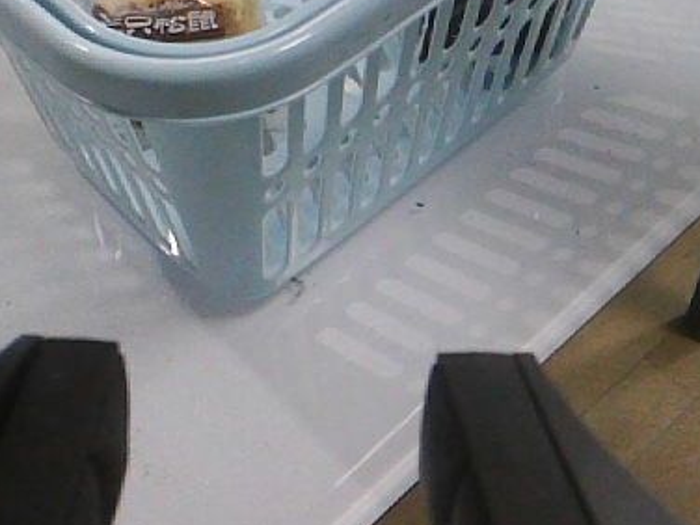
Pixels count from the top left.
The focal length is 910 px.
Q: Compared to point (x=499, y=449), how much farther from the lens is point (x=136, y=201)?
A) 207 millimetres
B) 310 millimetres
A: B
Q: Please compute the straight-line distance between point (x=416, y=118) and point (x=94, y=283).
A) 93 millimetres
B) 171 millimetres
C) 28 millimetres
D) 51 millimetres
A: B
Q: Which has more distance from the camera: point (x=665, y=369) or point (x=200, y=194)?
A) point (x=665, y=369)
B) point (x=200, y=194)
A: A
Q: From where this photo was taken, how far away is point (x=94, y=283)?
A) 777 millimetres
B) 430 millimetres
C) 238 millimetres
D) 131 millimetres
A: B
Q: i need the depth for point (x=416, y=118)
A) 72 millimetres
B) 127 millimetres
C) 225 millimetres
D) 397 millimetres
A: D
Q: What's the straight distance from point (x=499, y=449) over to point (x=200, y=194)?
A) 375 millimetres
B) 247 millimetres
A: B
